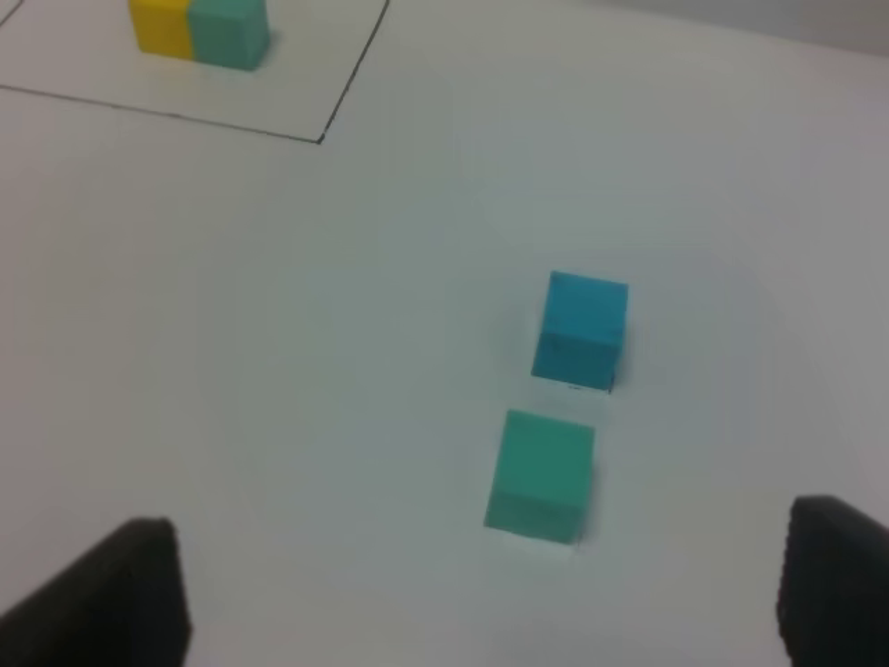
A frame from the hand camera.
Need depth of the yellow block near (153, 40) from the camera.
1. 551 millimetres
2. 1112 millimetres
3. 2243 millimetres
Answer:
1
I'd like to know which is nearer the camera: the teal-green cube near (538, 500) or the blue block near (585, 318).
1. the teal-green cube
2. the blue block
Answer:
1
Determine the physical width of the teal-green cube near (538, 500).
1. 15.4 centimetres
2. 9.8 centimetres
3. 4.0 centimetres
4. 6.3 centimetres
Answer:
3
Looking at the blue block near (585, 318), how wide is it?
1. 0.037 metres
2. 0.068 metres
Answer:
1
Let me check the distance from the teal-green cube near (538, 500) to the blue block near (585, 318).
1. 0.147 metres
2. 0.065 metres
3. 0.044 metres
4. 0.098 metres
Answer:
4
